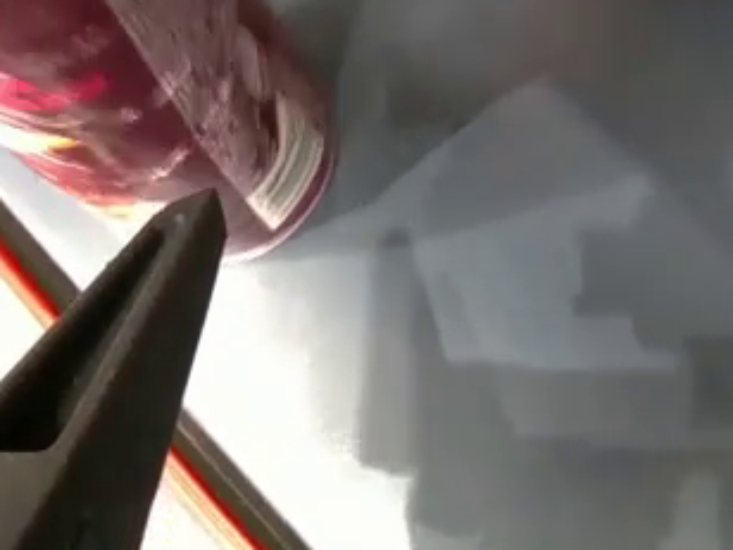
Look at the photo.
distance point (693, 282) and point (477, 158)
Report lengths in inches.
I'd say 2.8 inches.
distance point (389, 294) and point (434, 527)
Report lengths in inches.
I'd say 2.4 inches.
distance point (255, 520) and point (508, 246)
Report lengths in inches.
I'd say 3.8 inches.
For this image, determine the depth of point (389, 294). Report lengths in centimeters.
It's about 21.5 centimeters away.
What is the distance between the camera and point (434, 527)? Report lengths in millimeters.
Estimated at 201 millimeters.
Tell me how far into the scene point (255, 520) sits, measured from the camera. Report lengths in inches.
8.2 inches.
